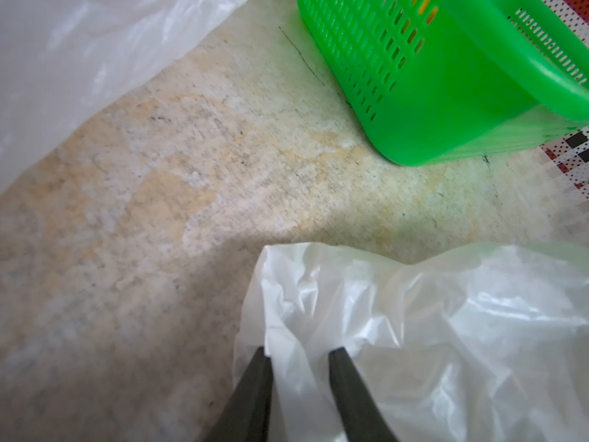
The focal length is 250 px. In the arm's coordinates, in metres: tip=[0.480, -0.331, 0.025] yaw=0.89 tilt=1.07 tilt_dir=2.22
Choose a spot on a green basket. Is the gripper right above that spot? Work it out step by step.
Green basket: pixel (462, 77)
Going straight down, the gripper lands at: (287, 360)
Offset right in the picture: about 0.061 m
Offset up in the picture: about 0.114 m
Picture right, in the arm's axes = (cos(yaw), sin(yaw)) = (cos(0.89), sin(0.89)) = (0.629, 0.777)
Picture up, in the arm's axes = (-sin(yaw), cos(yaw)) = (-0.777, 0.629)
Move = offset right * picture right + offset up * picture up = 0.061 * (0.629, 0.777) + 0.114 * (-0.777, 0.629) = (-0.050, 0.119) m
Target = tip + move = (0.480, -0.331) + (-0.050, 0.119) = (0.430, -0.212) m
Length of the move = sqrt((-0.050)^2 + 0.119^2) = 0.129 m
Lined up (within 0.02 m)? 0.129 >= 0.02, so no
